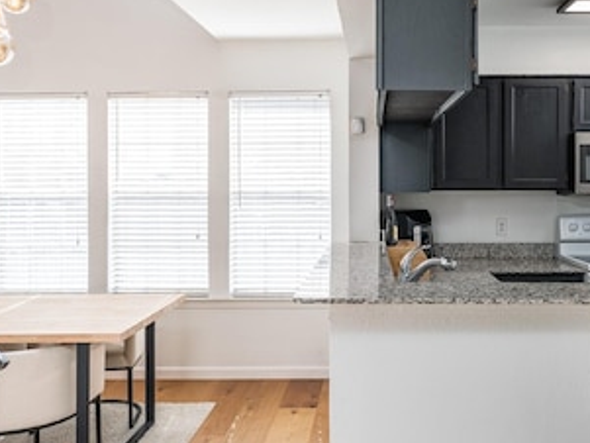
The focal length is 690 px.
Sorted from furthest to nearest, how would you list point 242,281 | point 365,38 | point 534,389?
point 242,281 > point 365,38 > point 534,389

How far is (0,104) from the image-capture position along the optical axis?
5.16 metres

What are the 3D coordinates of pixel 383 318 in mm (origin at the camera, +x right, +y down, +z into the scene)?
(263, 288, 2028)

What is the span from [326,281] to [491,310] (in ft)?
1.92

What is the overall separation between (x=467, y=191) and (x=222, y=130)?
1827 millimetres

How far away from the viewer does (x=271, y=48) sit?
5.10 m

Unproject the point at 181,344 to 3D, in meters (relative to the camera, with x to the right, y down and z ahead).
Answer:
(-0.84, 0.92, 5.16)

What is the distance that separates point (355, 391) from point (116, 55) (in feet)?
12.5

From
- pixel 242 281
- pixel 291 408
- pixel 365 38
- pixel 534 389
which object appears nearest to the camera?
pixel 534 389

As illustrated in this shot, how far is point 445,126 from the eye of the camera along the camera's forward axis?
14.6 feet

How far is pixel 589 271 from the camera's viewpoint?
4034mm

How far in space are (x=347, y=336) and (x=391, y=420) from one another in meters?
0.28

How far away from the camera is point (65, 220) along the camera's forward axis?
5186 millimetres

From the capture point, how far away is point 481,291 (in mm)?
1988

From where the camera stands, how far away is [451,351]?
2.01m

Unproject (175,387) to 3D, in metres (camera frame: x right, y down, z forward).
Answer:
(-0.85, 1.20, 4.98)

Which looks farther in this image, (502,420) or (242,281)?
(242,281)

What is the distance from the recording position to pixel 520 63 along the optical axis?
15.1 feet

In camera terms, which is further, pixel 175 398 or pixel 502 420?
pixel 175 398

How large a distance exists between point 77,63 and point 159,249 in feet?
4.84

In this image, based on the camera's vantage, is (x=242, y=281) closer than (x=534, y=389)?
No

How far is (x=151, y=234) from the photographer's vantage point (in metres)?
5.17

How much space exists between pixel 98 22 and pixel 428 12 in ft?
11.0
